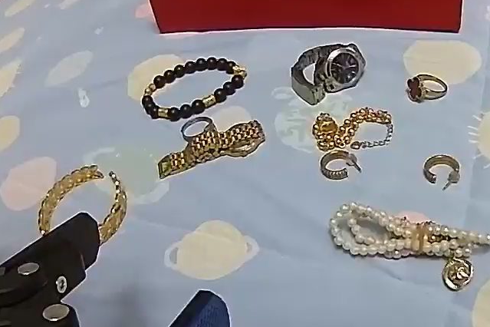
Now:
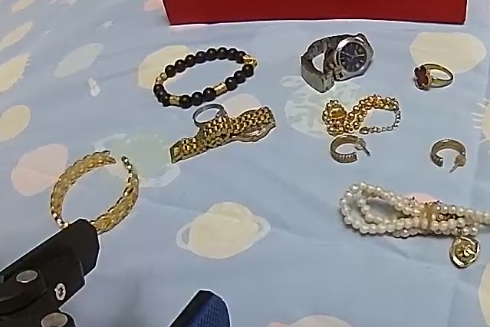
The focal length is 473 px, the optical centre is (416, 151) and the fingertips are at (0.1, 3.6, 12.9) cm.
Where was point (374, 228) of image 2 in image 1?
[365, 249]
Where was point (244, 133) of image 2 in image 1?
[233, 147]
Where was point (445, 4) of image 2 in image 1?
[439, 12]
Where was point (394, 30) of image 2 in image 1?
[387, 39]
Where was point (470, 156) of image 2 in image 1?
[464, 172]
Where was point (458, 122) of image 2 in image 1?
[452, 136]
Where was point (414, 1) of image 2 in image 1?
[408, 9]
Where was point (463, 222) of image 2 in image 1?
[456, 243]
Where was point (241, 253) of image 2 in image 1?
[231, 274]
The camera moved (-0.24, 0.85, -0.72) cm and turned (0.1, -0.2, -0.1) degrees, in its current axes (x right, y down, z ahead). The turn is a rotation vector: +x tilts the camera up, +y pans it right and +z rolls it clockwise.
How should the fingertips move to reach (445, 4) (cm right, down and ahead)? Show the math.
In image 1: (439, 12)
Lens distortion: small
Corrected for the turn = (439, 12) rotated by (-0.1, 0.2, 0.1) degrees = (441, 13)
Parallax in y = 13 - 4 = 9 px, too small to triangulate
Depth: about 32.4 cm
Right of the camera: about 2.0 cm
Down from the camera: about -10.4 cm
From the fingertips = (right, down, depth) - fingertips = (2.0, -10.4, 32.4) - (0.1, 3.6, 12.9) = (1.9, -14.0, 19.5) cm
Between the fingers? no
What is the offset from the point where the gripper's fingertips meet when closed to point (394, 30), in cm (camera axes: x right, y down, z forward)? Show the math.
In image 1: (387, 39)
Lens distortion: small
Corrected for the turn = (387, 39) rotated by (-0.1, 0.2, 0.1) degrees = (389, 40)
Parallax in y = 40 - 30 = 10 px
Pixels from centre = 40 - 151 = -111 px
Depth = (focal length * move down - pixels from centre * move ahead) / parallax = (473 * 0.85 - (-111) * (-0.72)) / 10 = (402.05 - 79.92) / 10 = 322.13 / 10 = 32.2 cm
Right of the camera: about -1.6 cm
Down from the camera: about -8.4 cm
From the fingertips = (right, down, depth) - fingertips = (-1.6, -8.4, 32.2) - (0.1, 3.6, 12.9) = (-1.7, -12.0, 19.3) cm
Between the fingers? no
